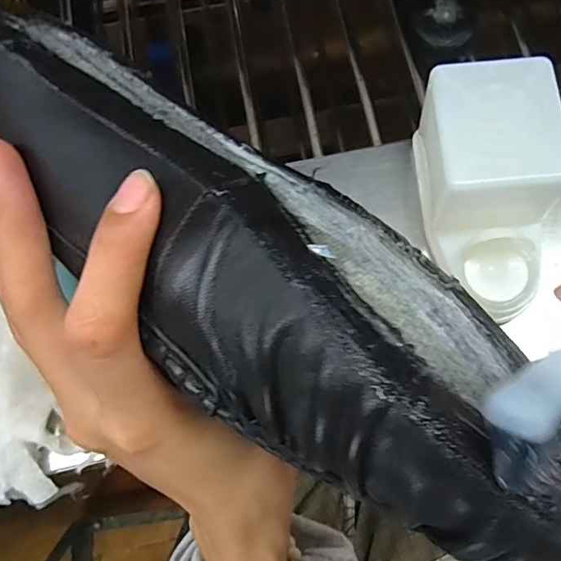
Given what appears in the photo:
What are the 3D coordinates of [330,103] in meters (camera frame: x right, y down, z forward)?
(0.099, -0.319, 0.858)

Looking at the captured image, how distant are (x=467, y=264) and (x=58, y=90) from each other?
1.054 feet

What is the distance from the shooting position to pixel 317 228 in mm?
146

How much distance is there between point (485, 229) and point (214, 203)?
30.3 cm

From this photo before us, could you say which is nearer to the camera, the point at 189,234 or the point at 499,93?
the point at 189,234

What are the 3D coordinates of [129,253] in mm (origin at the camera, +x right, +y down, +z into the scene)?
(-39, -7, 138)

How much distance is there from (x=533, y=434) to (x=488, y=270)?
1.077 feet

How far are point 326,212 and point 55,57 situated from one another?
0.355 feet

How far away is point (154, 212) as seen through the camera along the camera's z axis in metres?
0.14

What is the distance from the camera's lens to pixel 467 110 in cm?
34.0

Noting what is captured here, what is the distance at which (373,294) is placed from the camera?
130 millimetres

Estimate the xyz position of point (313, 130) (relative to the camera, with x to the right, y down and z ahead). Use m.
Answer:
(0.041, -0.164, 0.522)

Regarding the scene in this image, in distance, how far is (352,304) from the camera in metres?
0.12

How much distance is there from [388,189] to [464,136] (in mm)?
110

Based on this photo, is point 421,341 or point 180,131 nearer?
point 421,341

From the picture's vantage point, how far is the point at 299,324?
11.2 cm

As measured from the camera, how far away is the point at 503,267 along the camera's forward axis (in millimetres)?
385

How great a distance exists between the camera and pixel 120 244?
137 millimetres

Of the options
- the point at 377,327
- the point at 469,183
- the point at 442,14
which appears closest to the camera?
the point at 377,327

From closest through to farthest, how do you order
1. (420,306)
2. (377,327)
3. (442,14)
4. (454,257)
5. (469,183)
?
(377,327) < (420,306) < (469,183) < (454,257) < (442,14)

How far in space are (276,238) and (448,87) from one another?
28.3cm

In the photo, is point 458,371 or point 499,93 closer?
point 458,371

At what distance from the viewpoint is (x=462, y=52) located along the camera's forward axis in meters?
0.50
